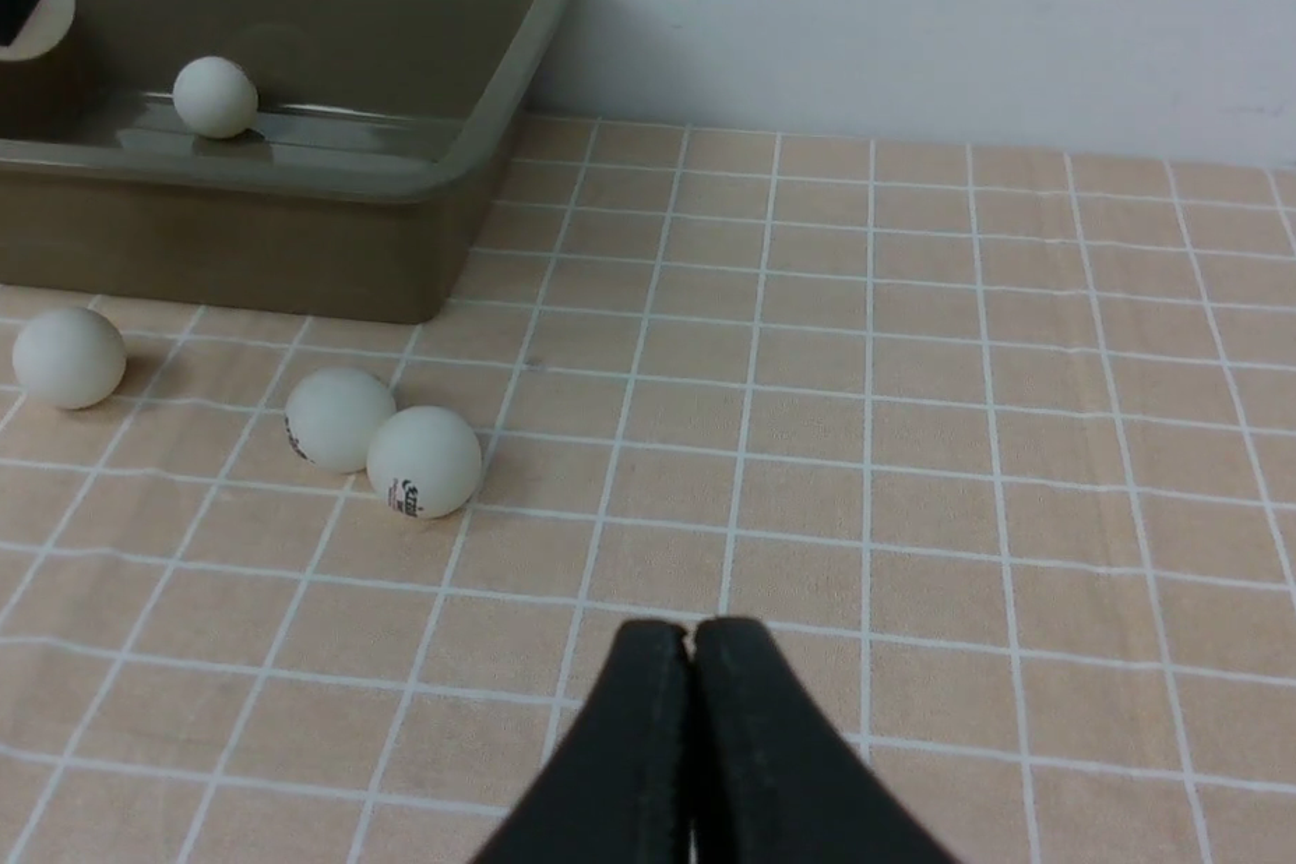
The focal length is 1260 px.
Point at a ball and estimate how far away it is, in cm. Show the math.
Pixel: (66, 345)
Endpoints: (69, 307), (69, 409)
Size in the image = 409 - 307 = 102 px
True size ≈ 4.0 cm
Depth = focal length * true size / size in the image = 1260 * 4.0 / 102 = 49.4 cm
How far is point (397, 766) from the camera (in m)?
0.388
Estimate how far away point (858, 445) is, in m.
0.486
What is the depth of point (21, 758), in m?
0.393
